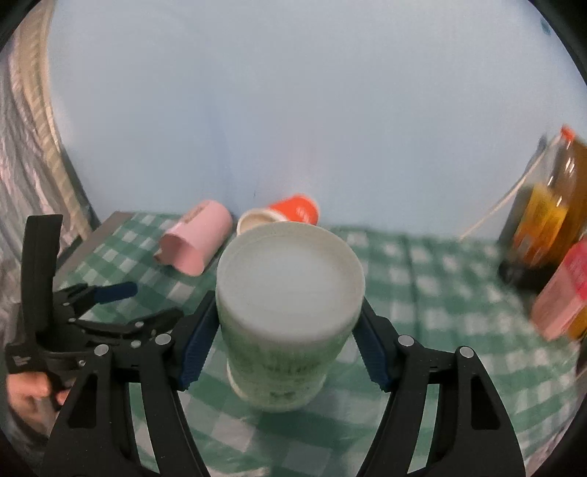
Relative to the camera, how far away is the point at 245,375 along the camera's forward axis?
0.099 metres

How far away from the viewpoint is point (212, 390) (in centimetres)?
17.5

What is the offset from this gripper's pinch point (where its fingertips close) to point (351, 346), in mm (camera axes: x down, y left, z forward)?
(75, -68, 78)

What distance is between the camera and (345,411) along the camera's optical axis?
153mm

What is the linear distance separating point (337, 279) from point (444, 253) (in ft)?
1.020

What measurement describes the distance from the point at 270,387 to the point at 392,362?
64 millimetres

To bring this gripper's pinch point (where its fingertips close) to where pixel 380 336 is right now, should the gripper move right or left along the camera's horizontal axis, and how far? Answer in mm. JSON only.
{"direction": "right", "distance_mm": 36}

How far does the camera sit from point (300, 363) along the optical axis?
80mm

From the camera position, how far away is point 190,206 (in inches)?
16.15

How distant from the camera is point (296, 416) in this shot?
0.507 feet

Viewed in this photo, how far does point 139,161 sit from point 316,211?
14.02 inches

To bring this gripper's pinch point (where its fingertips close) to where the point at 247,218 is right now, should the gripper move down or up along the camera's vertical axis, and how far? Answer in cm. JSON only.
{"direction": "up", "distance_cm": 6.1}

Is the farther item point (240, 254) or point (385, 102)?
point (385, 102)

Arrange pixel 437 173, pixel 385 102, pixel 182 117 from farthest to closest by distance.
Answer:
pixel 182 117 > pixel 437 173 > pixel 385 102

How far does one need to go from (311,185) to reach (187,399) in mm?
319

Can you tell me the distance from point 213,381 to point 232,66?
0.379m

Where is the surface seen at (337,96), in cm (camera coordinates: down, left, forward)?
(-18.0, -6.8, 24.1)

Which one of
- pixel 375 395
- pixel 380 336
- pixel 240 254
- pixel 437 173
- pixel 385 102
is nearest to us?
pixel 380 336

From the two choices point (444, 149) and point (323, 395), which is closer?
point (323, 395)

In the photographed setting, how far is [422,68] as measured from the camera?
18.3 centimetres

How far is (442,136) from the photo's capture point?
231mm

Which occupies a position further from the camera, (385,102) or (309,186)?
(309,186)

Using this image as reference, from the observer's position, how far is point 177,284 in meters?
0.285

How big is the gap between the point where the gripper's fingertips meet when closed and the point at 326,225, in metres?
0.256

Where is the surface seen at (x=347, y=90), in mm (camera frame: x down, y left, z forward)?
(-186, -79, 234)

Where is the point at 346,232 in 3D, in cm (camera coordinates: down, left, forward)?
(-1.0, -10.0, 35.3)

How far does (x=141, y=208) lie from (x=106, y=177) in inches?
5.27
